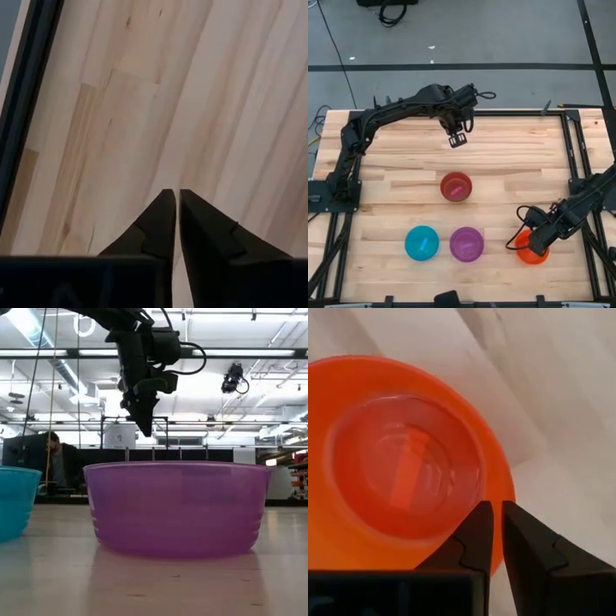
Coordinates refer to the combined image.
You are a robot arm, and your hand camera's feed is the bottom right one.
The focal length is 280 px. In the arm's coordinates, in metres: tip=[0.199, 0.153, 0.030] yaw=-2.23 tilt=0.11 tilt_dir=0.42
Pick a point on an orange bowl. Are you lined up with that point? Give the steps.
Orange bowl: at (373, 498)
Where the gripper would land: (501, 473)
Offset right in the image ≈ -0.072 m
Offset up in the image ≈ -0.017 m
Image right, in the arm's axes = (cos(yaw), sin(yaw)) = (cos(-2.23), sin(-2.23)) = (-0.612, -0.790)
Image up, in the arm's axes = (-sin(yaw), cos(yaw)) = (0.790, -0.612)
Move = offset right × image right + offset up × image up = -0.072 × (-0.612, -0.790) + (-0.017) × (0.790, -0.612) = (0.031, 0.067) m
New position = tip + move = (0.199, 0.153) + (0.031, 0.067) = (0.230, 0.220) m
Distance to move = √(0.031² + 0.067²) = 0.074 m
Lined up (within 0.02 m)? 0.074 ≥ 0.02, so no
